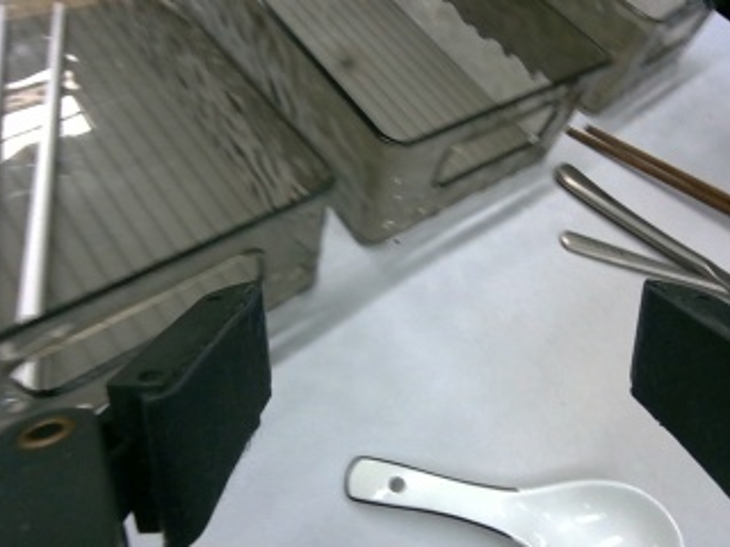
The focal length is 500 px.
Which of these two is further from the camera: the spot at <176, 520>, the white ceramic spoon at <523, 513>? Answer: The white ceramic spoon at <523, 513>.
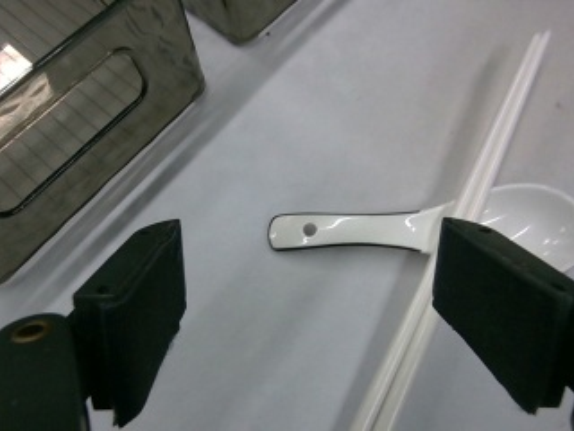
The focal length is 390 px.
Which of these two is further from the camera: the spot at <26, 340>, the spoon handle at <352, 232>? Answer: The spoon handle at <352, 232>.
